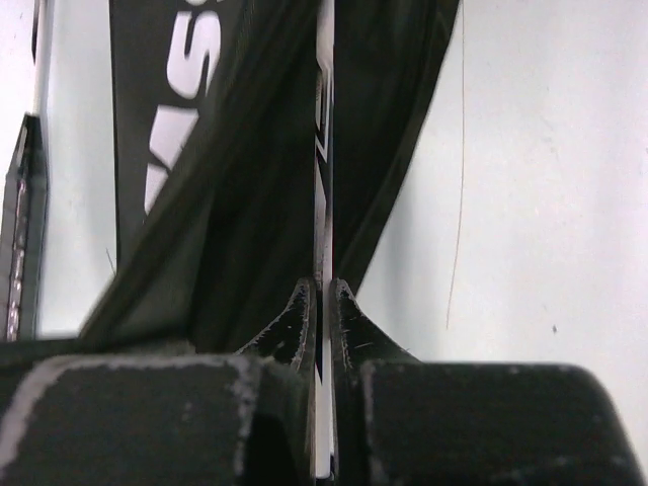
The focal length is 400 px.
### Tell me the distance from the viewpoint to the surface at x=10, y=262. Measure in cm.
29.9 cm

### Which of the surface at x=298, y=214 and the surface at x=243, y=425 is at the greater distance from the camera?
the surface at x=298, y=214

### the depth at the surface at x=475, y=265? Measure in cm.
21.0 cm

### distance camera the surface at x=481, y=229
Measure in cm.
20.7 cm

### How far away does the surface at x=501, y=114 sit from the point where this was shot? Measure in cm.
19.8 cm

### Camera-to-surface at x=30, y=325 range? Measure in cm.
31.8 cm

